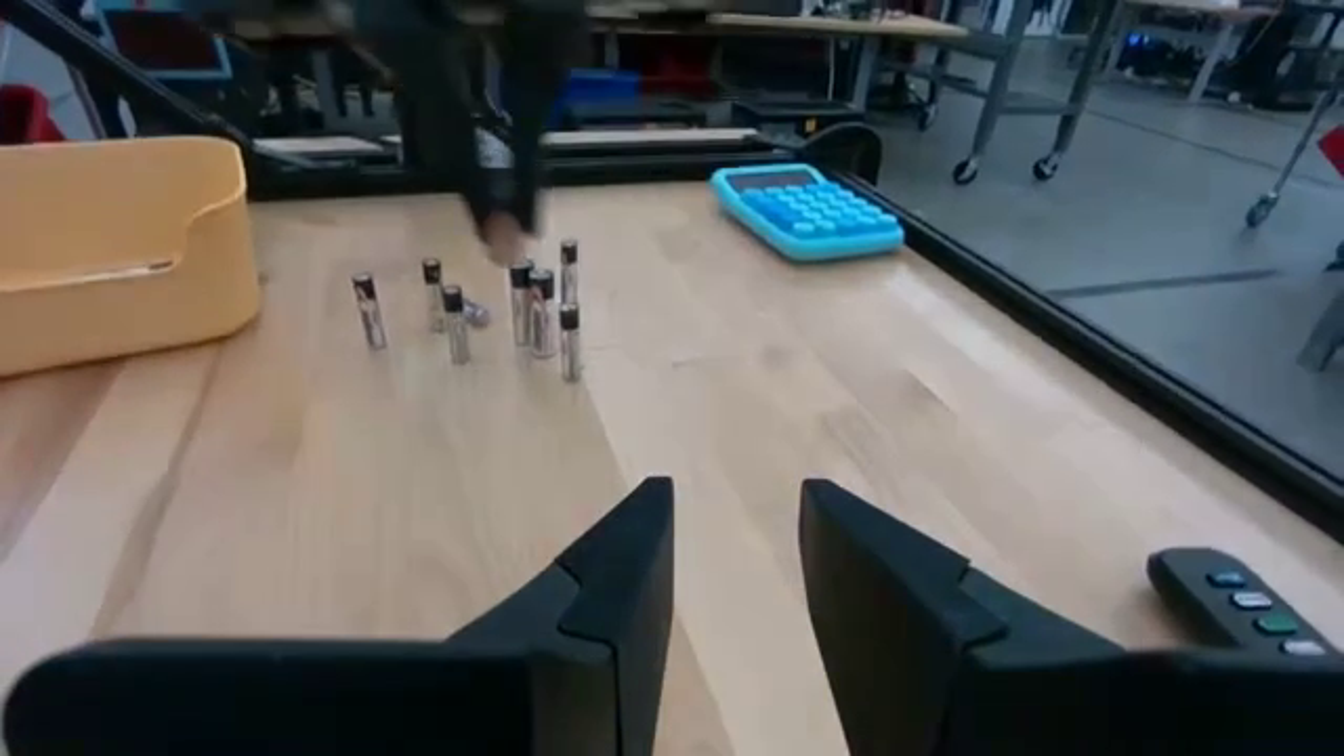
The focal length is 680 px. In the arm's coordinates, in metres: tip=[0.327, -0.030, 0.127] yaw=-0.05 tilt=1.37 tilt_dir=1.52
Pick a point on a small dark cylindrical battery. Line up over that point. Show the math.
Small dark cylindrical battery: pixel (366, 295)
Spot straight below the gripper: below the image
Gap right in the image: about -0.175 m
Gap up in the image: about 0.252 m
Image right, in the arm's axes = (cos(yaw), sin(yaw)) = (cos(-0.05), sin(-0.05)) = (0.999, -0.050)
Image up, in the arm's axes = (-sin(yaw), cos(yaw)) = (0.050, 0.999)
Move = gap right * image right + gap up * image up = -0.175 * (0.999, -0.050) + 0.252 * (0.050, 0.999) = (-0.162, 0.260) m
Goal = tip + move = (0.327, -0.030) + (-0.162, 0.260) = (0.165, 0.230) m
Length of the move = sqrt((-0.162)^2 + 0.260^2) = 0.306 m
Lined up before moving (within 0.02 m)? 0.306 >= 0.02, so no
